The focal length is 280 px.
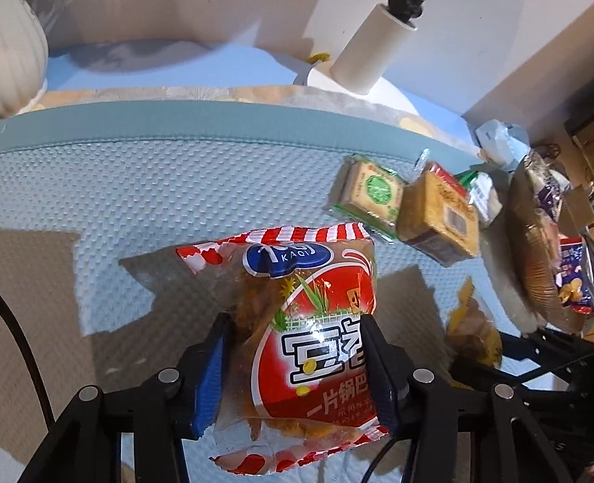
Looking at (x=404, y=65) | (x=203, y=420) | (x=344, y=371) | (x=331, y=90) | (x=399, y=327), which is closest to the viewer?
(x=203, y=420)

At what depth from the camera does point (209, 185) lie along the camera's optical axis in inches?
7.13

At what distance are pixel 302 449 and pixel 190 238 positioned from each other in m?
0.131

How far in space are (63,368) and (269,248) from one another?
5.61 inches

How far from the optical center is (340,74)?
0.258 m

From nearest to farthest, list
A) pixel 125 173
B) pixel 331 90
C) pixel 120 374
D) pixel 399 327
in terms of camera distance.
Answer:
1. pixel 120 374
2. pixel 125 173
3. pixel 399 327
4. pixel 331 90

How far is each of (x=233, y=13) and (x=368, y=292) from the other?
30.0 centimetres

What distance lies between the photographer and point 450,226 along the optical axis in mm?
207

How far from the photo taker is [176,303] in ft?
0.490

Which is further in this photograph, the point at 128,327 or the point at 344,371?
the point at 128,327

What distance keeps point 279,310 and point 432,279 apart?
0.182 meters

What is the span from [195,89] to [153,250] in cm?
15.5

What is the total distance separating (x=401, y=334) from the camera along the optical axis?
19.8 centimetres

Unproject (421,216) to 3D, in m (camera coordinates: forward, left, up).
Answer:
(0.202, -0.095, 0.019)

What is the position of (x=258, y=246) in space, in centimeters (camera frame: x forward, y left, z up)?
(10.9, 1.5, -0.2)

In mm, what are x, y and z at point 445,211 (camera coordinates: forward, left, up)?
(210, -123, 25)

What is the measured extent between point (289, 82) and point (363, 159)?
0.421ft

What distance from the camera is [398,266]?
217 millimetres

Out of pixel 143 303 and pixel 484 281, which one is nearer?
pixel 143 303

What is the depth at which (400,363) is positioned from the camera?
0.081m

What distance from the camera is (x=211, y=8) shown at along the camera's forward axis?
0.210m

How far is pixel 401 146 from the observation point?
0.245 metres
